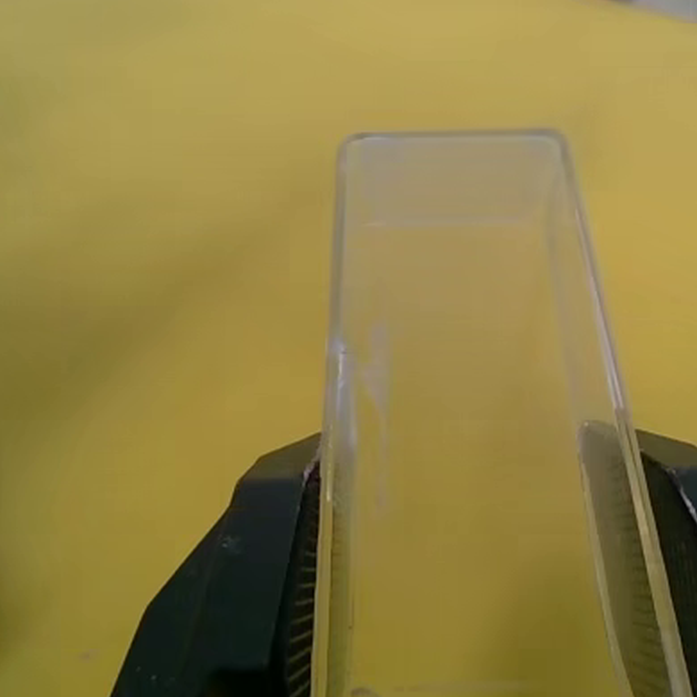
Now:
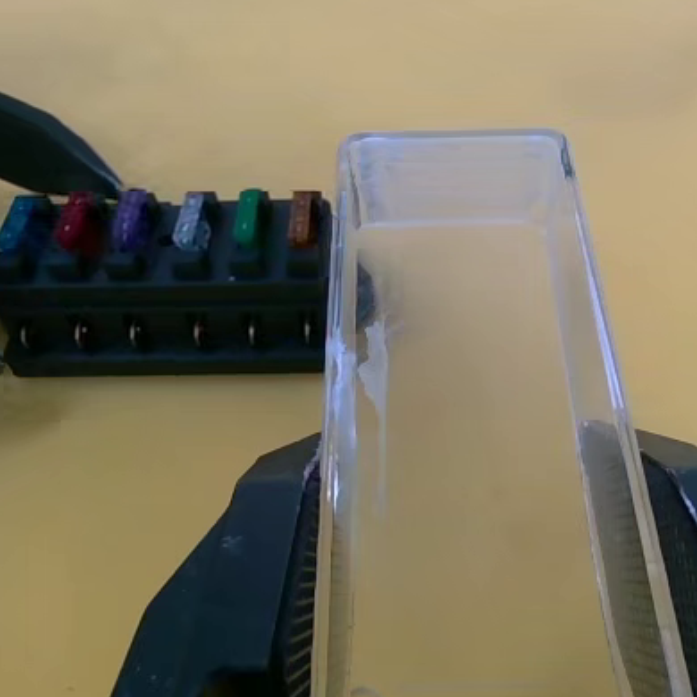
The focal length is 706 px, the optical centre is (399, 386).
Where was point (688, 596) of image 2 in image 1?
on the gripper
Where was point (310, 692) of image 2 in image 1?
on the gripper
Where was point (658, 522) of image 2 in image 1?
on the gripper
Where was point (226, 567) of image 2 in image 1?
on the gripper
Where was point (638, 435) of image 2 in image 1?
on the gripper
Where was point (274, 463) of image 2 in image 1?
on the gripper
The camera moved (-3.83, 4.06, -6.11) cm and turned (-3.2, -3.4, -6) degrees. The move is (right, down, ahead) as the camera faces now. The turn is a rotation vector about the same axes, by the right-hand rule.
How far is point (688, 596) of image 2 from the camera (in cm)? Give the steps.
In image 1: it moves with the camera, so can't triangulate
Depth ≈ 6.9 cm
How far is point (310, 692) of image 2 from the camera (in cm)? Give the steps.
In image 1: it moves with the camera, so can't triangulate
Depth ≈ 6.8 cm
